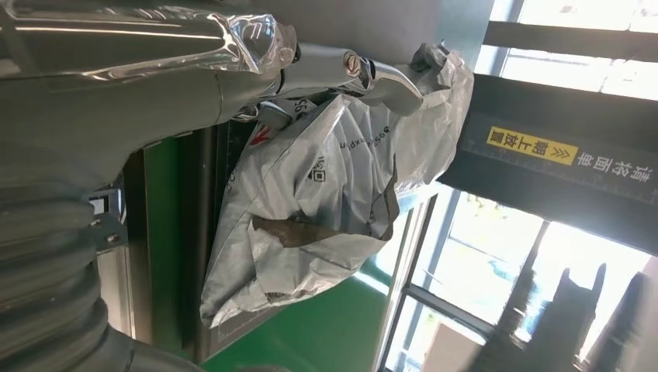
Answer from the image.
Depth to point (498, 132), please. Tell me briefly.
The camera sees point (498, 132) at a depth of 375 mm.
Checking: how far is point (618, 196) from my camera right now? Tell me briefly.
Looking through the camera, point (618, 196) is about 316 mm away.
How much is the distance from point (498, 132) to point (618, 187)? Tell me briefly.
distance from point (498, 132) to point (618, 187) is roughly 122 mm
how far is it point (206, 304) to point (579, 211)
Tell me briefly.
The Euclidean distance from point (206, 304) to point (579, 211) measures 371 mm.
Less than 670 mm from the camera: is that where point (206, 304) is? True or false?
true
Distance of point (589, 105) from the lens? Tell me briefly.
Point (589, 105) lies at roughly 319 mm from the camera.
